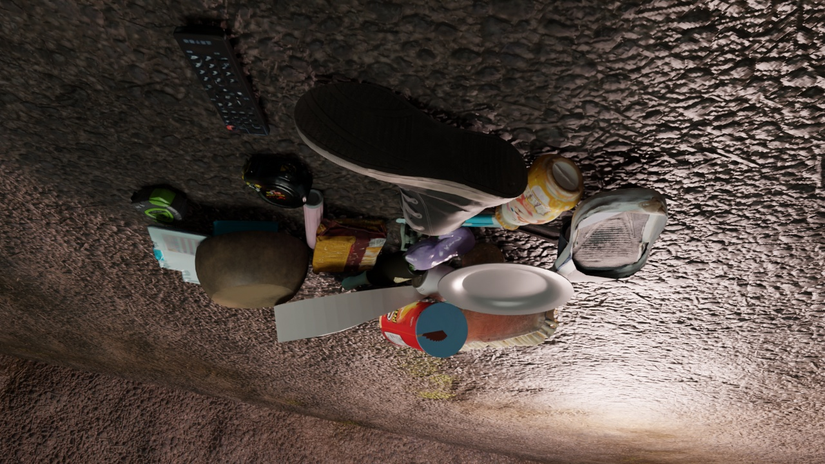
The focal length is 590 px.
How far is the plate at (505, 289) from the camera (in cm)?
79.0
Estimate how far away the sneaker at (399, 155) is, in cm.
60.3
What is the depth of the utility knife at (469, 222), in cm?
74.6
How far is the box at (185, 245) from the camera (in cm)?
92.3
